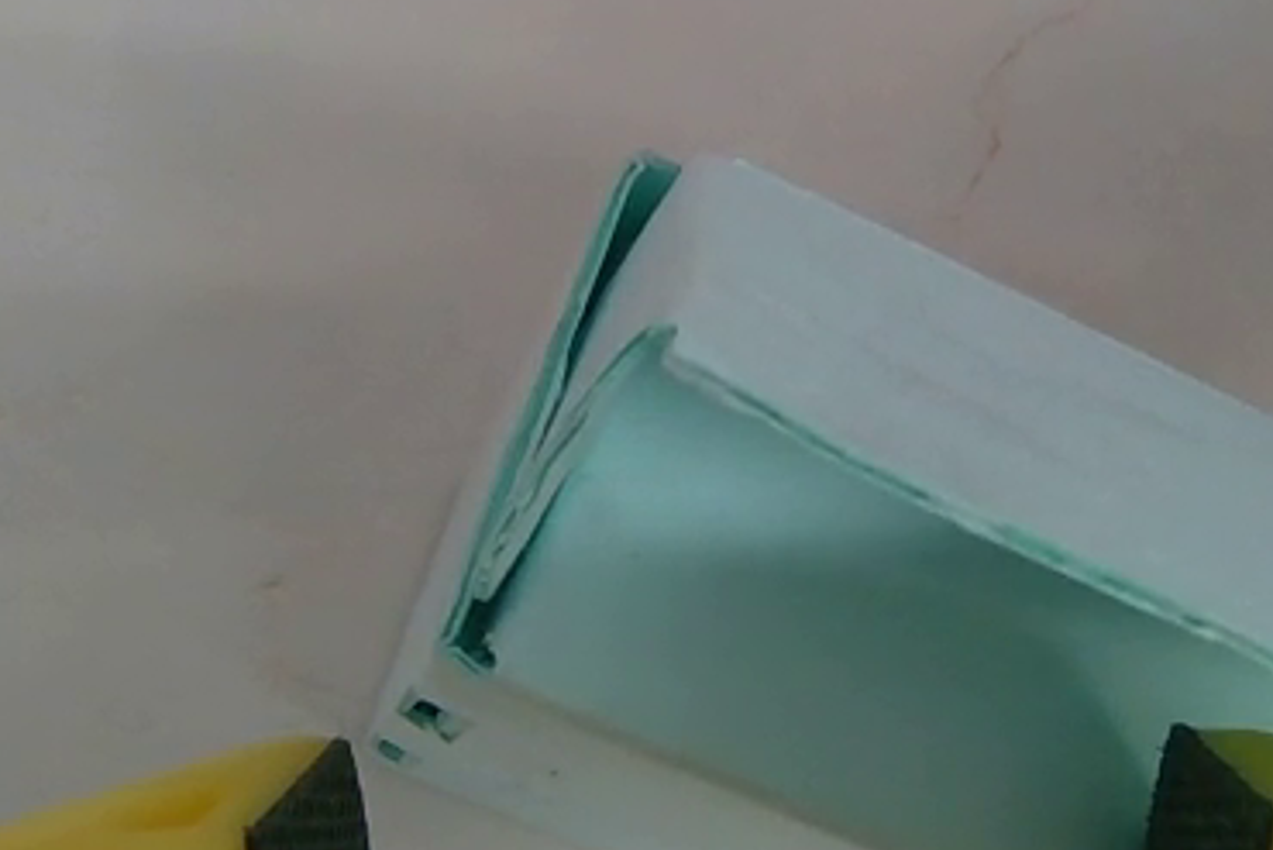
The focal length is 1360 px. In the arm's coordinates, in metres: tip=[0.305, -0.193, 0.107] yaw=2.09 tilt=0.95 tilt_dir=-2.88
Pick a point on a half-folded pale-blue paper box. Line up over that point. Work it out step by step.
Half-folded pale-blue paper box: at (1013, 507)
Where the gripper would land: (721, 817)
Error right in the image: about 0.012 m
Error up in the image: about 0.016 m
Image right, in the arm's axes = (cos(yaw), sin(yaw)) = (cos(2.09), sin(2.09)) = (-0.496, 0.868)
Image up, in the arm's axes = (-sin(yaw), cos(yaw)) = (-0.868, -0.496)
Move = error right * image right + error up * image up = 0.012 * (-0.496, 0.868) + 0.016 * (-0.868, -0.496) = (-0.020, 0.002) m
New position = tip + move = (0.305, -0.193) + (-0.020, 0.002) = (0.285, -0.191) m
Distance to move = sqrt((-0.020)^2 + 0.002^2) = 0.02010 m
Already lined up (within 0.02 m)? 0.02010 >= 0.02, so no
